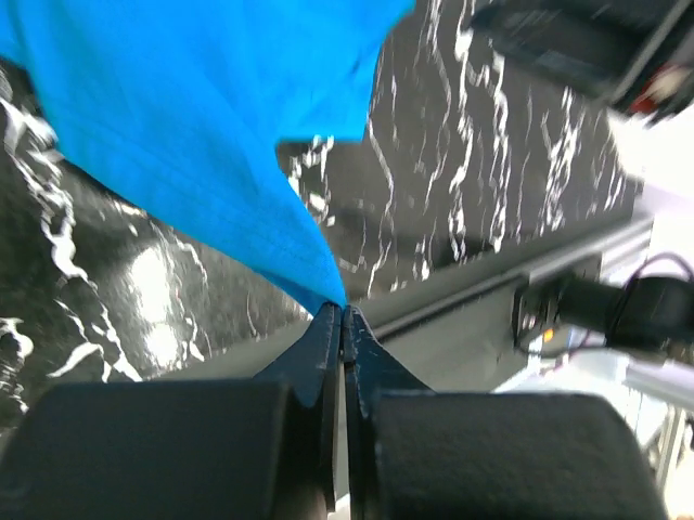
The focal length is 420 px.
Check: the surface at (512, 349) nearer than 26 centimetres to camera?
no
what depth is the surface at (349, 220) at
I need it in cm. Round it. Answer in a sentence.
The depth of the surface at (349, 220) is 29 centimetres.
How far does the camera sit from the surface at (405, 285)? I need it in cm. Round it. Answer in a sentence.
In camera coordinates, the surface at (405, 285) has a depth of 34 centimetres.
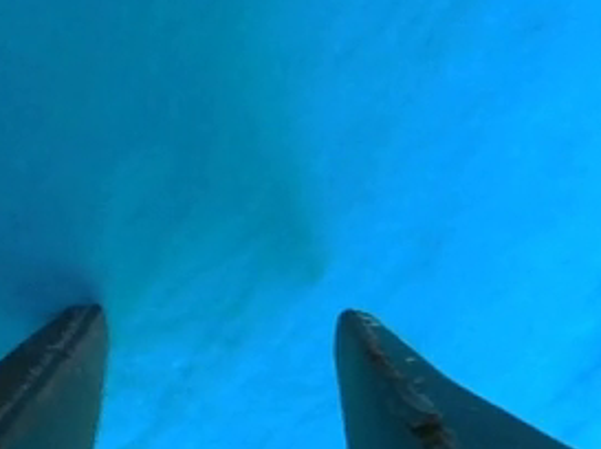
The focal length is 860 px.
Check: the surface at (296, 241) nearer than 9.9 centimetres to camera?
no
what depth is the surface at (75, 386) at
I need it in cm. Round it. Answer in a sentence.
The depth of the surface at (75, 386) is 13 centimetres.
How far does the camera sit from the surface at (282, 135)? I need it in cm. Round it. Answer in a sentence.
In camera coordinates, the surface at (282, 135) has a depth of 15 centimetres.
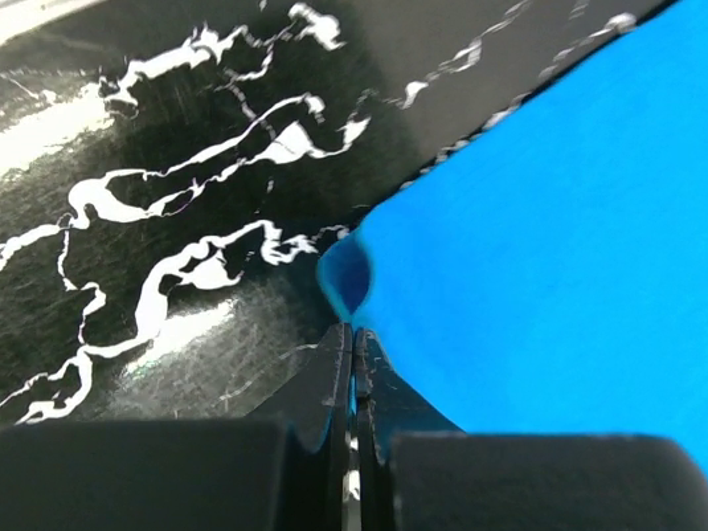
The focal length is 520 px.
Check: the surface at (406, 404) nearer than 4.5 centimetres to camera?
no
what depth is the surface at (347, 151) at
I need it in cm. Round it. Answer in a sentence.
The depth of the surface at (347, 151) is 22 centimetres.
How far does the camera sit from the surface at (158, 19)? I need it in cm. Round it. Answer in a sentence.
In camera coordinates, the surface at (158, 19) has a depth of 19 centimetres.
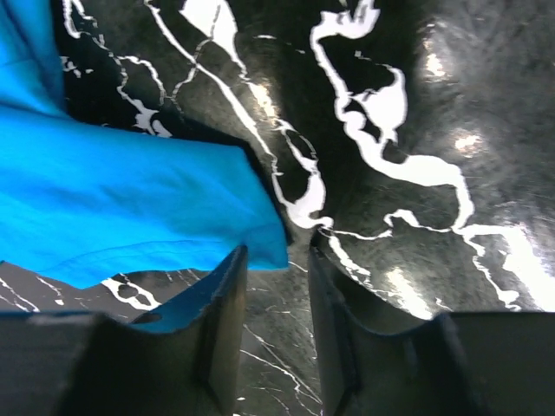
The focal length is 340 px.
Check: the surface at (27, 164) nearer than 5.9 centimetres to camera?
no
what depth is the surface at (489, 139) at
I need it in cm. Round it. Answer in a sentence.
The depth of the surface at (489, 139) is 11 centimetres.
How far does the camera sit from the surface at (339, 373)? I need it in cm. Round it. Answer in a sentence.
In camera coordinates, the surface at (339, 373) has a depth of 7 centimetres.
